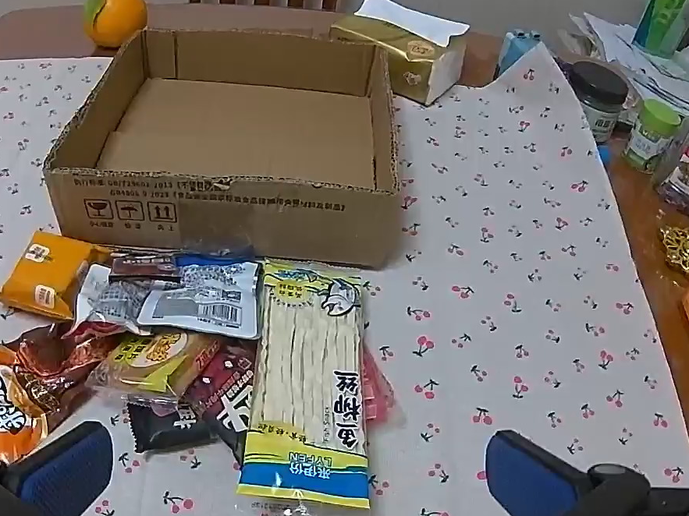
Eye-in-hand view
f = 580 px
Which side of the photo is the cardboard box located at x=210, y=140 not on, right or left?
right
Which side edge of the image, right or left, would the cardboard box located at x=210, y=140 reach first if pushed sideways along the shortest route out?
left
